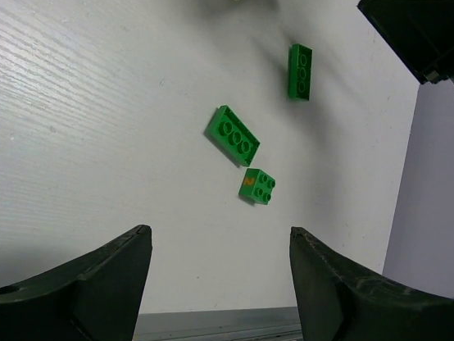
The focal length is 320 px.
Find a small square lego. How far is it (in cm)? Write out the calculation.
Pixel: (257, 184)
Edges: (252, 201), (263, 171)
Span in pixels = sqrt((263 - 252)^2 + (201 - 171)^2) = 32 px
True span ≈ 3.5 cm
Depth = focal length * true span / span in pixels = 320 * 3.5 / 32 = 35.0 cm
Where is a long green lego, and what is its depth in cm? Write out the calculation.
Pixel: (300, 71)
Edges: (299, 99), (300, 44)
Span in pixels = sqrt((300 - 299)^2 + (99 - 44)^2) = 55 px
True span ≈ 6.5 cm
Depth = focal length * true span / span in pixels = 320 * 6.5 / 55 = 37.8 cm
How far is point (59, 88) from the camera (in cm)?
22.0
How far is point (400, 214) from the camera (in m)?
0.78
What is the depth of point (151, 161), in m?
0.28
